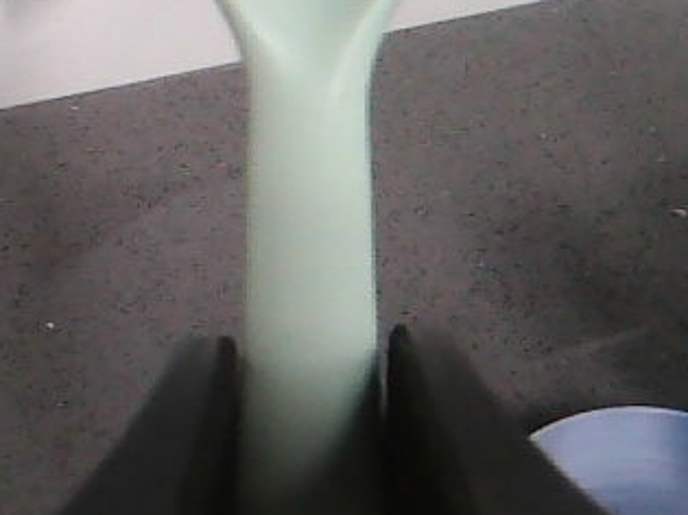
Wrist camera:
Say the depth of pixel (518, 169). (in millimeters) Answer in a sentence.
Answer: Pixel (518, 169) sits 636 millimeters from the camera.
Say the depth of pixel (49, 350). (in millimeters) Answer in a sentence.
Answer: Pixel (49, 350) sits 524 millimeters from the camera.
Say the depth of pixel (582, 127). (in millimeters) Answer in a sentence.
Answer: Pixel (582, 127) sits 662 millimeters from the camera.
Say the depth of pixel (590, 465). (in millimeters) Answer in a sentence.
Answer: Pixel (590, 465) sits 511 millimeters from the camera.
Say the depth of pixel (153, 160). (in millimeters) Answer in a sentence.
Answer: Pixel (153, 160) sits 601 millimeters from the camera.
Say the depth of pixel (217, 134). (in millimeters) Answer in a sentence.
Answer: Pixel (217, 134) sits 619 millimeters from the camera.
